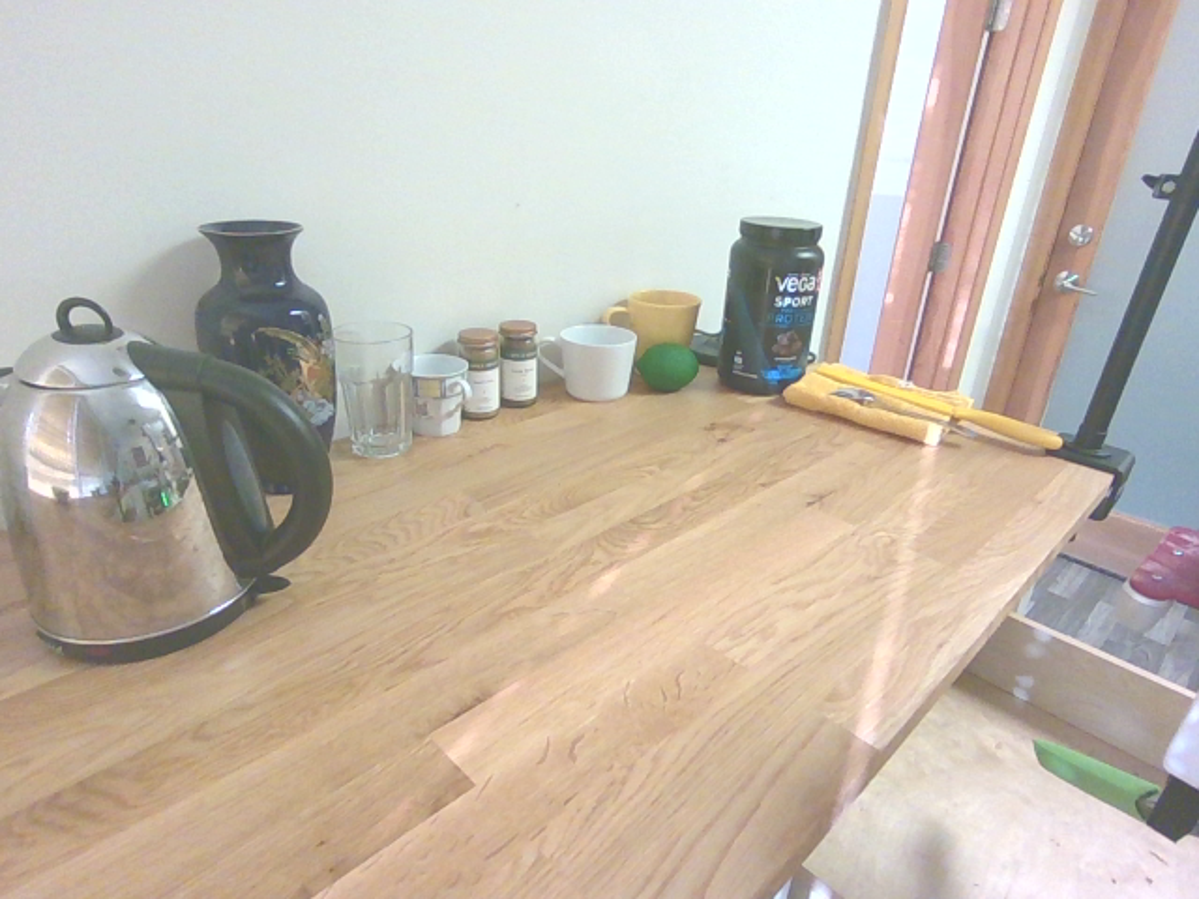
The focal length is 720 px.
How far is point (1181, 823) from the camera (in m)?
0.46
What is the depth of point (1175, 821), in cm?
45.8
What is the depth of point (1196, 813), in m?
0.45
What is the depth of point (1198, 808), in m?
0.44
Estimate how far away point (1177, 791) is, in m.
0.45
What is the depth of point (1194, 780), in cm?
37.0
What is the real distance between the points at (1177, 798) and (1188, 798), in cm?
0.7
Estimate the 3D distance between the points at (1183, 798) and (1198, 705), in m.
0.13
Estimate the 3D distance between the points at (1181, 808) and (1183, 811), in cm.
0.3
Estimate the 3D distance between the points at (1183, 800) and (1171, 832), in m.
0.03
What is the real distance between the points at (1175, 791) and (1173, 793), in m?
0.002
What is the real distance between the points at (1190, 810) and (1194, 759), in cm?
12.0
